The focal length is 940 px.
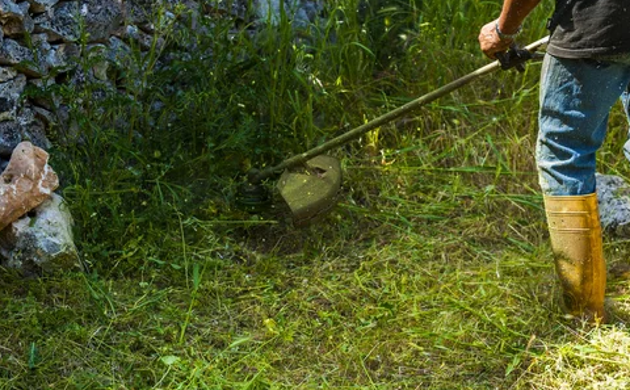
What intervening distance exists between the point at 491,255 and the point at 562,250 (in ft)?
2.55

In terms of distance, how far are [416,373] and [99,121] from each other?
73.5 inches

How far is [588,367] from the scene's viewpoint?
3429 millimetres

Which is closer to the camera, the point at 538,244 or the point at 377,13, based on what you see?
the point at 538,244

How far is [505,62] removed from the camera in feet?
11.8

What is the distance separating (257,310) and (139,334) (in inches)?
20.3

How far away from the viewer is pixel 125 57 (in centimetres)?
443

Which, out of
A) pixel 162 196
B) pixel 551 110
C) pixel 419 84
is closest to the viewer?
pixel 551 110

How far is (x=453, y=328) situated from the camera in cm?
375

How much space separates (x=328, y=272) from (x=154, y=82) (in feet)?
4.14

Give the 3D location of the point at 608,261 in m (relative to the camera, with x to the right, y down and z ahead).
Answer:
(1.31, 0.30, 4.20)

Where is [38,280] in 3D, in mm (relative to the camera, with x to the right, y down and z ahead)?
(-1132, 349, 3865)

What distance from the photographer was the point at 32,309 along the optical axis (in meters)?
3.73

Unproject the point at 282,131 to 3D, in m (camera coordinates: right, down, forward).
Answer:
(-0.16, -0.32, 4.70)

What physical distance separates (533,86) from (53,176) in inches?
100

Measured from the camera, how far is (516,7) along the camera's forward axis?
3.33 metres

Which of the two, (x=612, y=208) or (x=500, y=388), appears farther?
(x=612, y=208)

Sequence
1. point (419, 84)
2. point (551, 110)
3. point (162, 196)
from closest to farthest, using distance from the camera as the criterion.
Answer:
1. point (551, 110)
2. point (162, 196)
3. point (419, 84)

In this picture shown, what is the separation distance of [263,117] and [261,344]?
147cm

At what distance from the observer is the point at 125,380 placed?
11.2 ft

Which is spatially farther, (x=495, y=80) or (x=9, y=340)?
(x=495, y=80)

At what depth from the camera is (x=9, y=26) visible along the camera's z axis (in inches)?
159

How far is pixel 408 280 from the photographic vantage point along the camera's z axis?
413 centimetres
